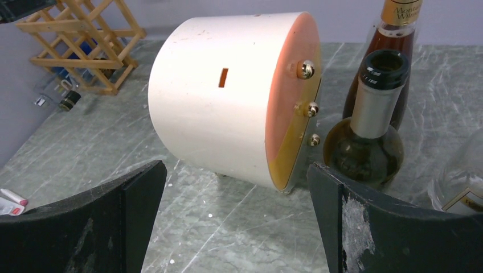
Query: Relative to the gripper, is the wine bottle at [393, 37] on the left? Answer in JSON.
Result: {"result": false}
